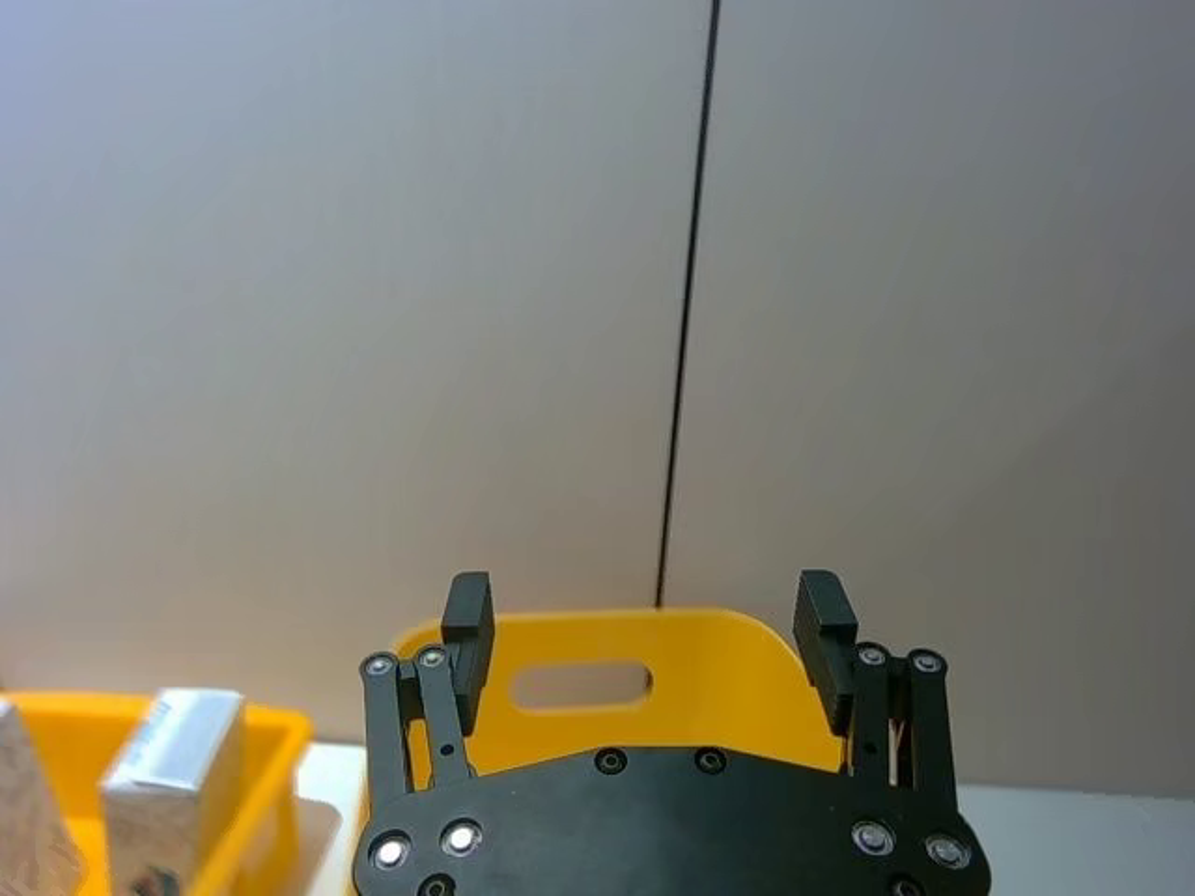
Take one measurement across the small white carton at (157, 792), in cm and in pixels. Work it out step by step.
Physical span ≈ 5.6 cm
Edge pixels: (101, 792), (238, 792)
Apparent span = 238 - 101 = 137 px
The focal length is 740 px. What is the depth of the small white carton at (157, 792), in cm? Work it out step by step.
Distance from the camera = focal length × physical span / apparent span = 740 × 5.6 / 137 = 30.2 cm
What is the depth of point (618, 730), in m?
0.418
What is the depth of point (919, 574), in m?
0.412
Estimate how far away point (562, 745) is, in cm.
41.5
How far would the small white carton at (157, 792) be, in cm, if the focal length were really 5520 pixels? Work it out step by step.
Distance from the camera = focal length × physical span / apparent span = 5520 × 5.6 / 137 = 225.6 cm
